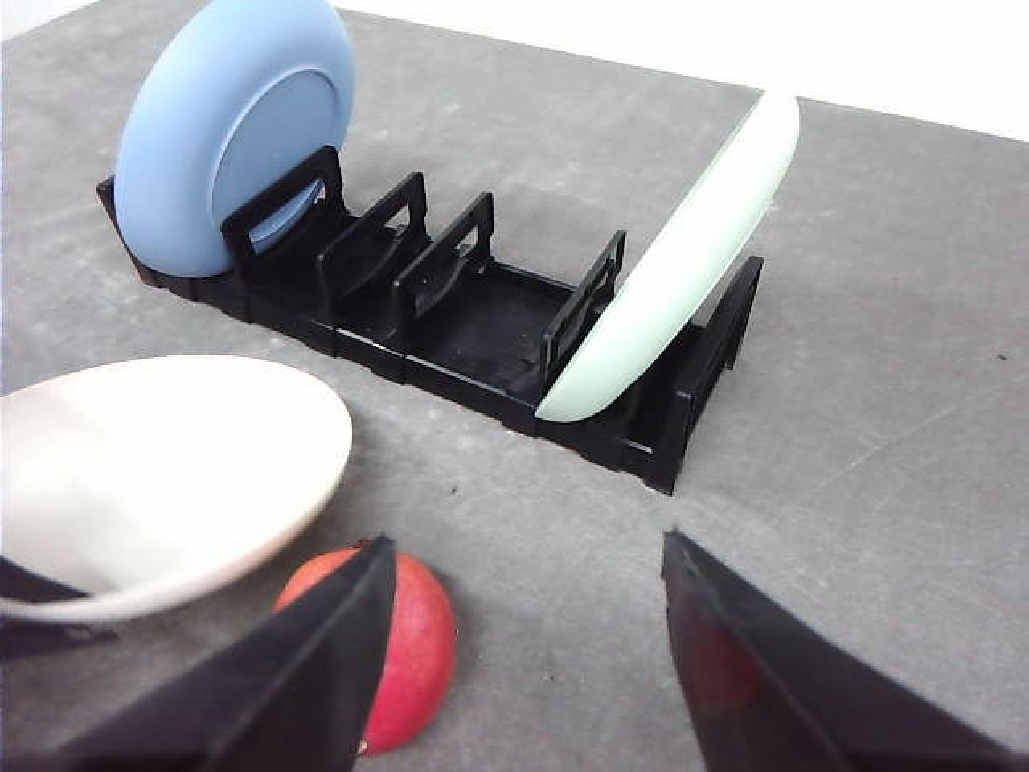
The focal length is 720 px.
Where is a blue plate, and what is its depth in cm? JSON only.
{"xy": [233, 131], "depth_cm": 39.3}
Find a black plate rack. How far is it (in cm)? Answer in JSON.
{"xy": [468, 330], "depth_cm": 46.9}
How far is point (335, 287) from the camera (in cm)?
43.8
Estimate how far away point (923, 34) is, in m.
0.60
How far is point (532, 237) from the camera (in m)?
0.54
